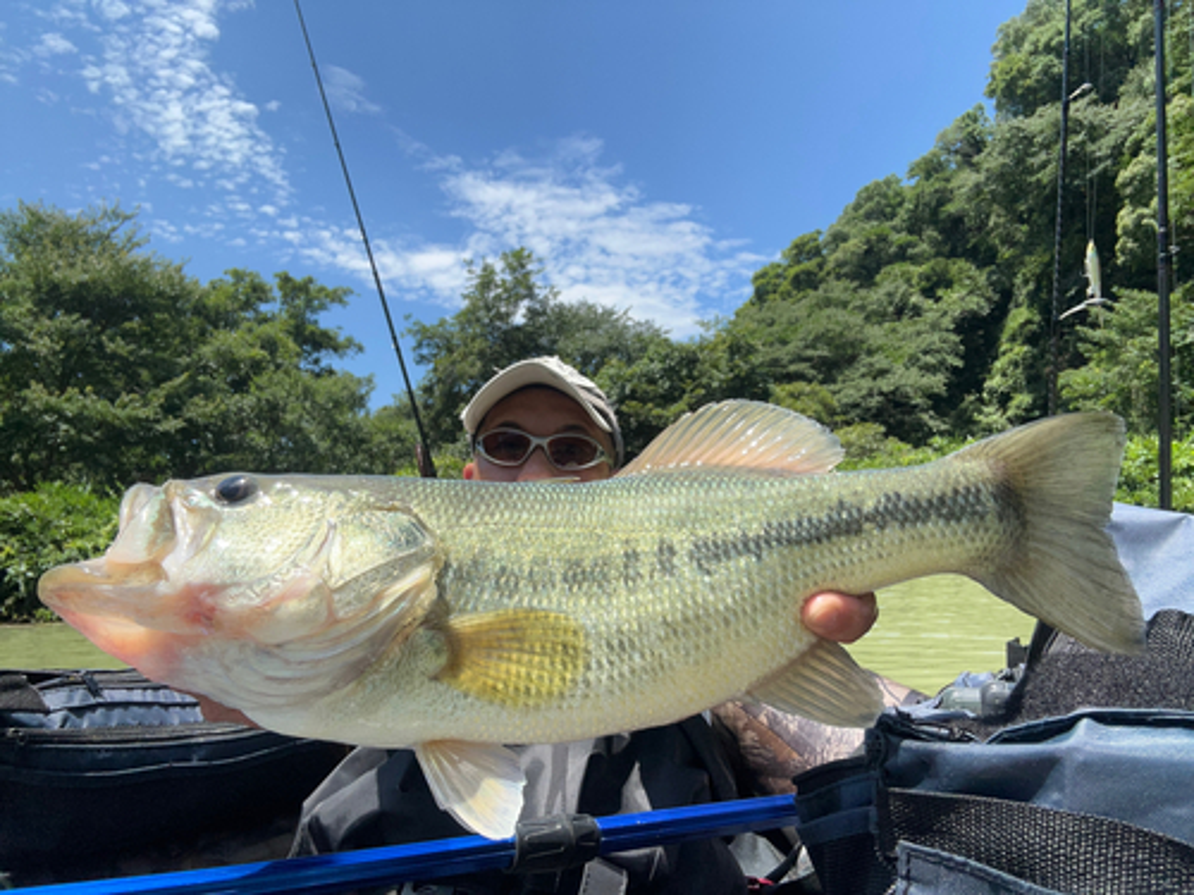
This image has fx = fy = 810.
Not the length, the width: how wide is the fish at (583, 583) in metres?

Approximately 0.129 m

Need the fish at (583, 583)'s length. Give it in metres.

Approximately 0.535 m

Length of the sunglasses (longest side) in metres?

Approximately 0.134 m

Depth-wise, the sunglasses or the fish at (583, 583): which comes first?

The fish

